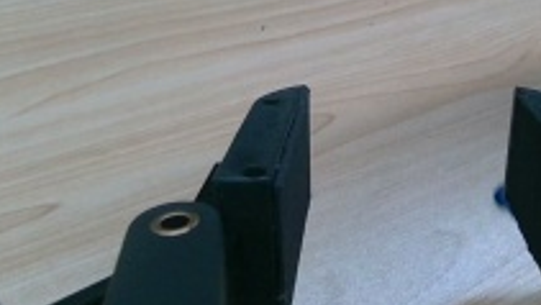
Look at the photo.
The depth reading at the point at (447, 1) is 25 cm.
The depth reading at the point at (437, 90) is 22 cm.
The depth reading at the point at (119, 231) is 19 cm.
